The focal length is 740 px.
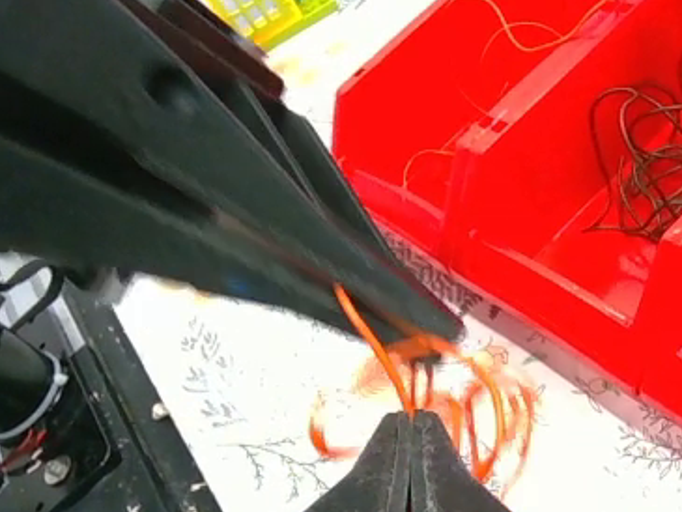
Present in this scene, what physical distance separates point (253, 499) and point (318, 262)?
0.259m

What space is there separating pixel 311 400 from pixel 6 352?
0.209 meters

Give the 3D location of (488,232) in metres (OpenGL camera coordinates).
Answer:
(0.072, 0.011, -0.355)

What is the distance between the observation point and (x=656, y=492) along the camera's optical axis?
0.276 meters

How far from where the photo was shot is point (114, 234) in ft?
0.474

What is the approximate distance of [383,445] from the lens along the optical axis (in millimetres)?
118

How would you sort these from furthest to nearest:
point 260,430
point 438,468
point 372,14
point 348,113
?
point 372,14
point 348,113
point 260,430
point 438,468

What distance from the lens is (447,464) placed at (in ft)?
0.351

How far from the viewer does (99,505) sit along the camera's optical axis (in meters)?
0.434

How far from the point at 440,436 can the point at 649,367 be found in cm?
17.8

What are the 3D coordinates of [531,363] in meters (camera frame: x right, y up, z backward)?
(0.092, -0.052, -0.346)

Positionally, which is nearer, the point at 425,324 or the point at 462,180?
the point at 425,324

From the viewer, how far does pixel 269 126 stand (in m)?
0.166

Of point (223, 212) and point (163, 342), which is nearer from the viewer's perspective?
point (223, 212)

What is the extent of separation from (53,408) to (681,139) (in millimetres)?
418

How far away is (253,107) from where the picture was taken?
16.7 cm

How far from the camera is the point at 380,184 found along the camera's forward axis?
420 mm

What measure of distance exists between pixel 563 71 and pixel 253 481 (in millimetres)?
257

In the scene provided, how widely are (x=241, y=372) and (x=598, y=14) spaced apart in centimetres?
27.5

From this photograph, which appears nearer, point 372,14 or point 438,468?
point 438,468

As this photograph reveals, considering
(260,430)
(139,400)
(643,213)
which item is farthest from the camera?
(139,400)

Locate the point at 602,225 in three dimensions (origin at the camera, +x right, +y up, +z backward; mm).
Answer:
(136, 16, -374)

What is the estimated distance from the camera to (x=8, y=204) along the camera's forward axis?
0.138 metres
